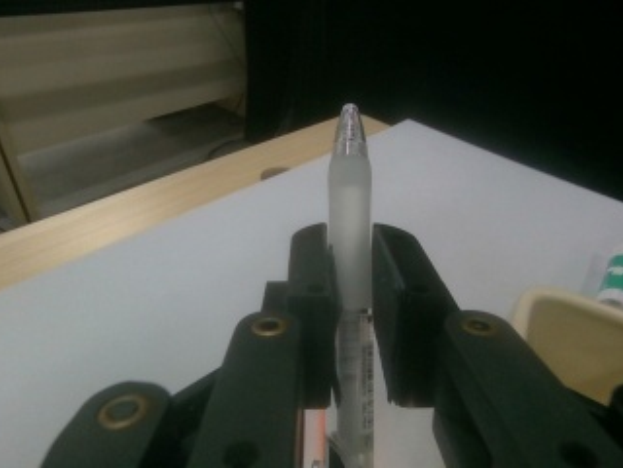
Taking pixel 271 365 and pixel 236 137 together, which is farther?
pixel 236 137

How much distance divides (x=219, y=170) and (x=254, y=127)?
124.2 cm

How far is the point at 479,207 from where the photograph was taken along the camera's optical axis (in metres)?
0.462

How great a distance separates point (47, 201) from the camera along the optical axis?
1.461 m

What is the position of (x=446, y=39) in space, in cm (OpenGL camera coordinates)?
(33.5, 48.1, -104.5)

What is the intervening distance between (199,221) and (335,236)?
1.051 ft

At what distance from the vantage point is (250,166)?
528 mm

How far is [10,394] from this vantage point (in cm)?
24.7

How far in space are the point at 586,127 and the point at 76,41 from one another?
1.378 m

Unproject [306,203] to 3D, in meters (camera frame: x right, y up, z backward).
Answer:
(-0.005, 0.031, -0.435)

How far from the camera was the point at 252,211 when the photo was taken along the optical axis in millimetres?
416

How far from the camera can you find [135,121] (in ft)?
5.012

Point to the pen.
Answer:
(349,207)

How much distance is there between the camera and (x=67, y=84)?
129.0 cm

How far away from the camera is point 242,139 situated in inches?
77.52

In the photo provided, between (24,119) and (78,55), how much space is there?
25.4cm

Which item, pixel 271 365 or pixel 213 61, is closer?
pixel 271 365

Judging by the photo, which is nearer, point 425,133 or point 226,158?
point 226,158
